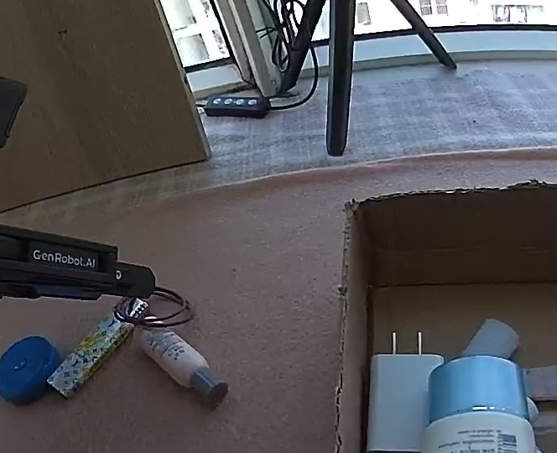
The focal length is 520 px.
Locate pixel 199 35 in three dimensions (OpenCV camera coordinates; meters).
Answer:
(-0.080, -0.219, 0.554)

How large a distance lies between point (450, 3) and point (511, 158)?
0.803 ft

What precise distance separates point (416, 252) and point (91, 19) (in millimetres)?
317

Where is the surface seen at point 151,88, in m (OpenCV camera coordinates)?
(-0.104, -0.122, 0.428)

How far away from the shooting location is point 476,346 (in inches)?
9.52

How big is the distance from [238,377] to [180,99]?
25.6 cm

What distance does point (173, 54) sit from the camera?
1.358 feet

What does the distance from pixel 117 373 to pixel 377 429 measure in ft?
0.555

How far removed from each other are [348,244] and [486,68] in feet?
1.197

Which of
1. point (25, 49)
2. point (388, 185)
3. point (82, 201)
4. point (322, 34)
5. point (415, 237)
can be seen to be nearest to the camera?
point (415, 237)

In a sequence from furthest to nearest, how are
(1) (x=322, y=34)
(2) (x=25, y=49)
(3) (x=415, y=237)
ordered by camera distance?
(1) (x=322, y=34)
(2) (x=25, y=49)
(3) (x=415, y=237)

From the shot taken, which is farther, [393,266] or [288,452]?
[393,266]

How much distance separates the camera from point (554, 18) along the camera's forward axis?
512mm

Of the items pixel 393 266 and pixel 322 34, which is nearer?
pixel 393 266

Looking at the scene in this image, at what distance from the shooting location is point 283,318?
30.4cm

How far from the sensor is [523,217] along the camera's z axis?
0.855ft

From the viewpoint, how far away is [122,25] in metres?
0.399

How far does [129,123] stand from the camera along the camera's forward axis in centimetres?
44.5

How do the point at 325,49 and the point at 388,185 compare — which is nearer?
the point at 388,185

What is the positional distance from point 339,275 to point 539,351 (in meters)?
0.130

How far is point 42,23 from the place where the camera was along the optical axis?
396mm

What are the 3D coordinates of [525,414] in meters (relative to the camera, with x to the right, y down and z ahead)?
(0.098, 0.066, 0.175)

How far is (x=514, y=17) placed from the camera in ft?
1.701
